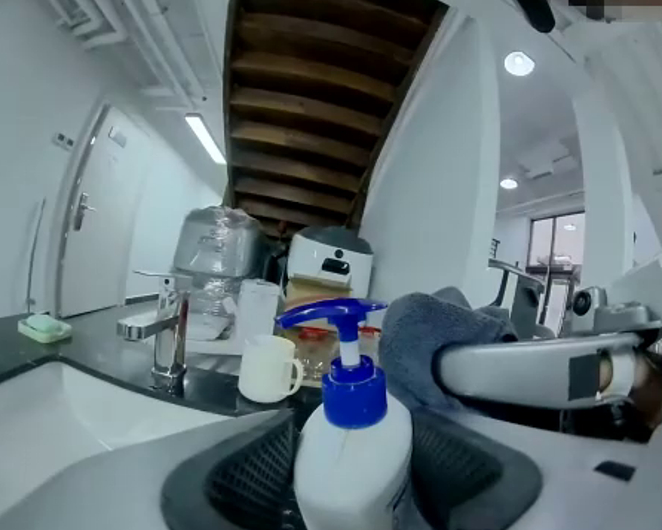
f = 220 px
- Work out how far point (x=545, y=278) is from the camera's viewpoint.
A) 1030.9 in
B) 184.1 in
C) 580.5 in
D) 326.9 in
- B
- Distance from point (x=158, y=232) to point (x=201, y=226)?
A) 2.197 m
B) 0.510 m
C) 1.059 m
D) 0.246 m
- A
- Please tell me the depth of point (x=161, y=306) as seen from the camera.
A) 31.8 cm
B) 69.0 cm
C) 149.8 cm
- A
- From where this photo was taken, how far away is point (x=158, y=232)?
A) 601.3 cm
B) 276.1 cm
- B
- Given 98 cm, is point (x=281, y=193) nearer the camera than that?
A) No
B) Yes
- A
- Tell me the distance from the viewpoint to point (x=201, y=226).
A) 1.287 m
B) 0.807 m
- A
